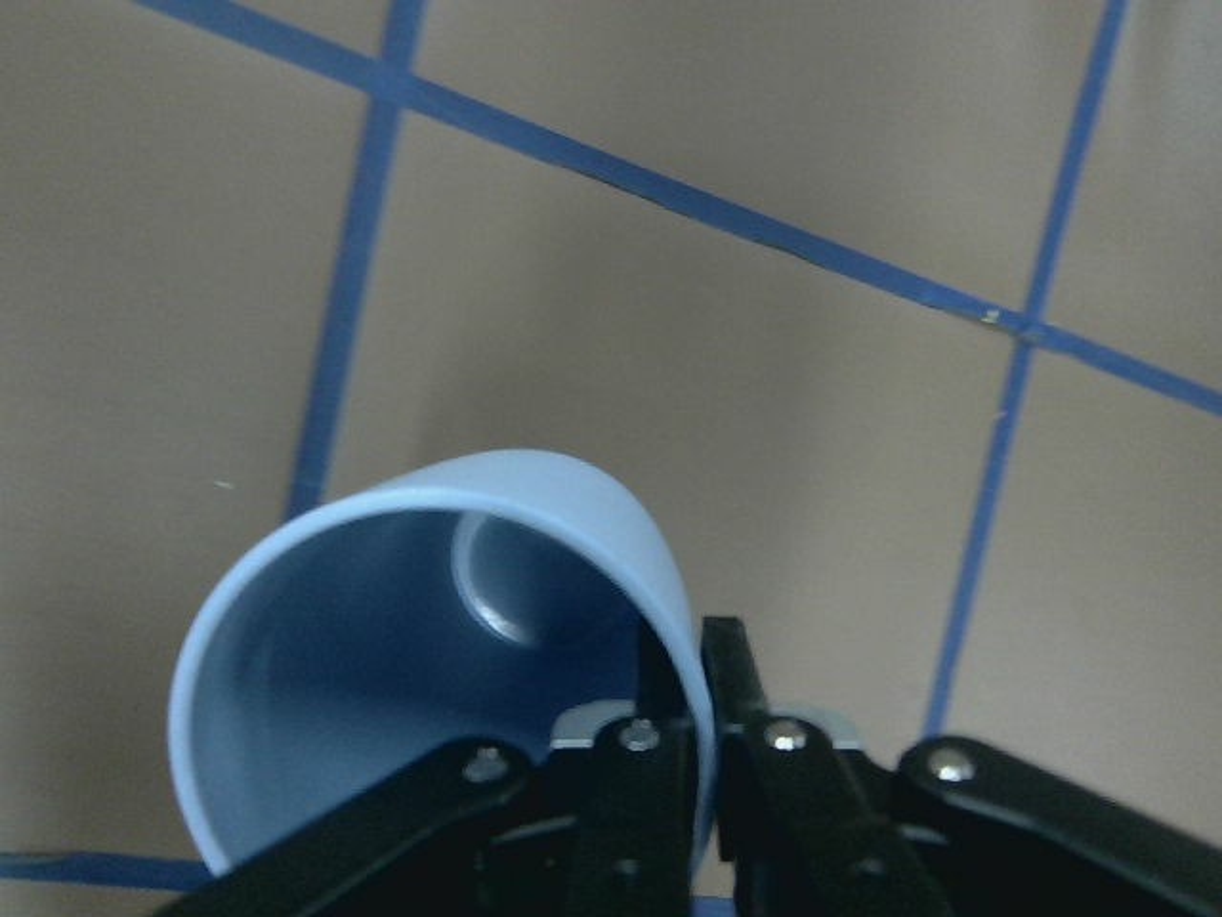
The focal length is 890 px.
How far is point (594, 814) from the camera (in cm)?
9.4
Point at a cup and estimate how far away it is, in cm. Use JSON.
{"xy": [468, 597], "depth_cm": 22.8}
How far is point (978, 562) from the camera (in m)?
0.347
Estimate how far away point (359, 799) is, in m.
0.098
